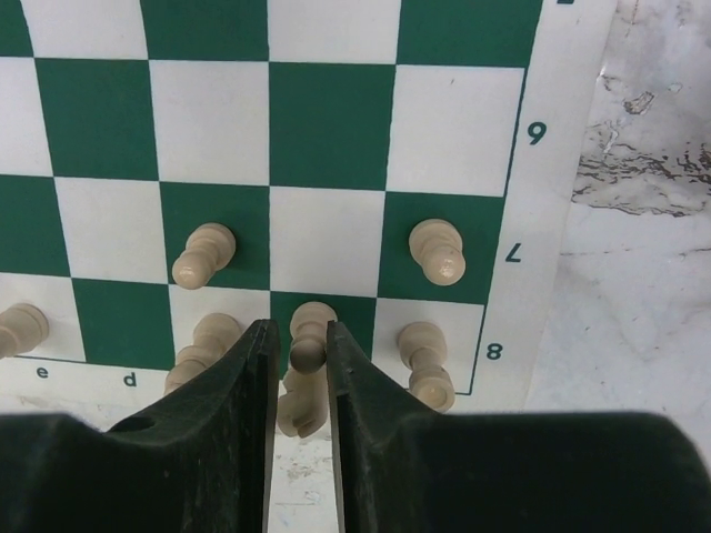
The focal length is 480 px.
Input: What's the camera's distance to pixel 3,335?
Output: That's 0.160 m.
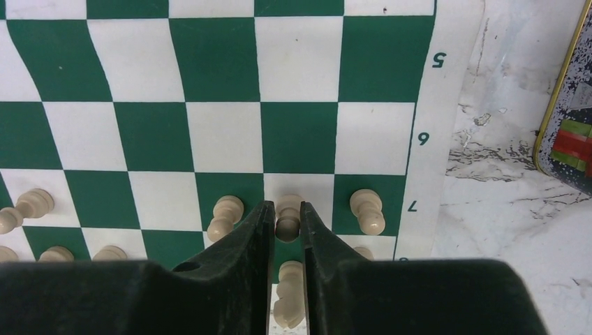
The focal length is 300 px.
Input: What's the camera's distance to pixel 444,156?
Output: That's 0.151 m.
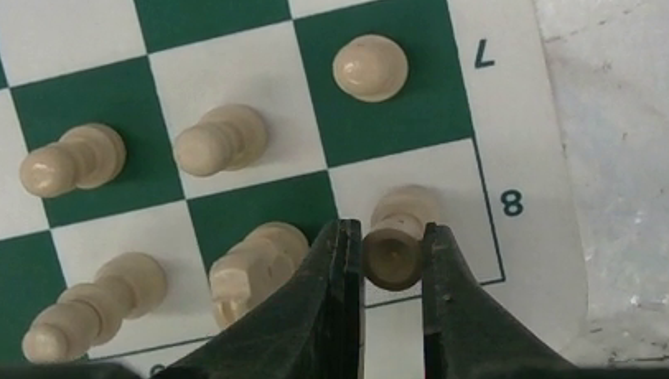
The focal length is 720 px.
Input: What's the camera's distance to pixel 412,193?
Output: That's 0.172 m.
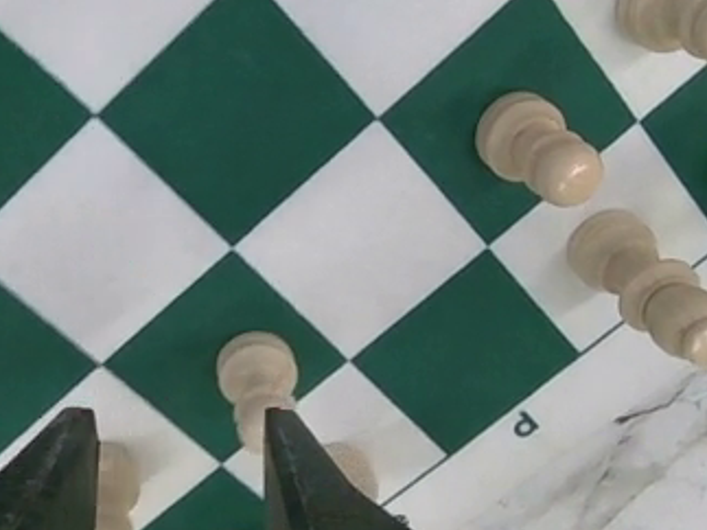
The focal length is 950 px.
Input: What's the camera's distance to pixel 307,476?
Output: That's 0.110 m.
